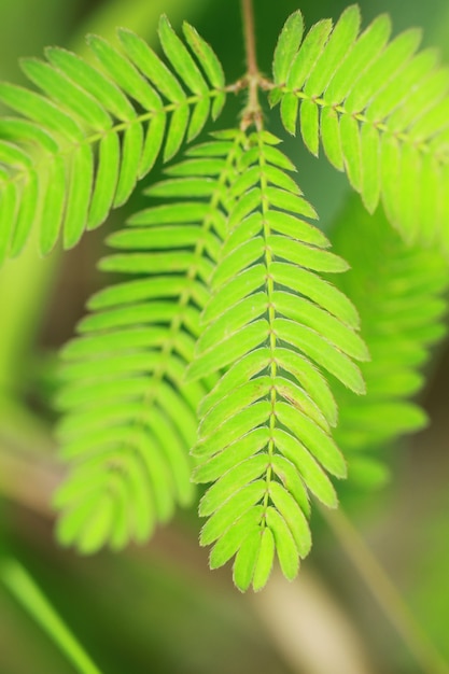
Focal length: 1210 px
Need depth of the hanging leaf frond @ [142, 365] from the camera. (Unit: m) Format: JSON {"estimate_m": 0.129}
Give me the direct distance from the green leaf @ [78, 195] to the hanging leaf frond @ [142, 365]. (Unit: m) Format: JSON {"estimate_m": 0.026}
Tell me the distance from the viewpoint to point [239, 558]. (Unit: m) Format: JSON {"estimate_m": 0.101}
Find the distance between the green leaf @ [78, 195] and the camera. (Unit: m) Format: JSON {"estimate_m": 0.109}
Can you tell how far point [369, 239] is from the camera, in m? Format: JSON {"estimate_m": 0.136}
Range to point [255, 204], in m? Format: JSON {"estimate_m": 0.102}
